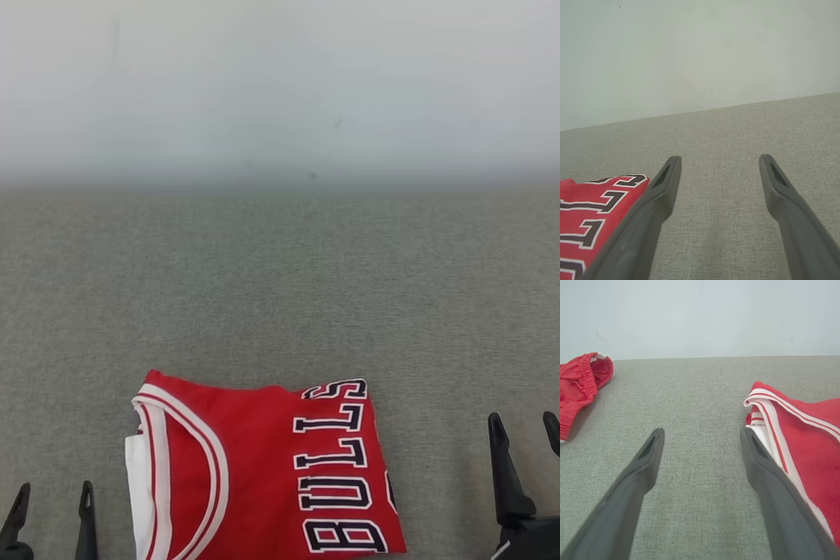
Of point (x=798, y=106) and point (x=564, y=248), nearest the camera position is point (x=564, y=248).
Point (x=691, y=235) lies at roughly 174mm from the camera.
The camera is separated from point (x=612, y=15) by 567mm.
